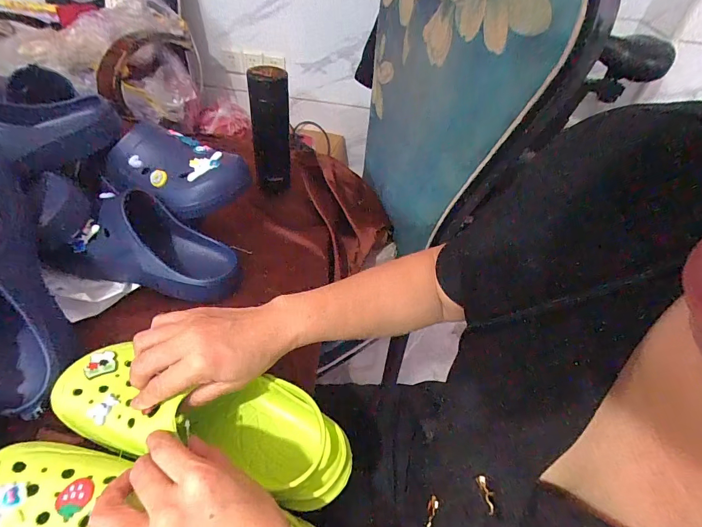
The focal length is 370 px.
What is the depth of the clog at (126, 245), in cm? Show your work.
Endpoints: (39, 220), (239, 263)
Real span ≈ 27.6 cm
Span in pixels = √((239 - 39)² + (263 - 220)²) = 205 px
Distance from the camera = focal length × real span / span in pixels = 370 × 27.6 / 205 = 49.8 cm
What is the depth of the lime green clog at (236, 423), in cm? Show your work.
Endpoints: (63, 372), (352, 469)
Real span ≈ 29.2 cm
Span in pixels = √((352 - 63)² + (469 - 372)²) = 305 px
Distance from the camera = focal length × real span / span in pixels = 370 × 29.2 / 305 = 35.4 cm
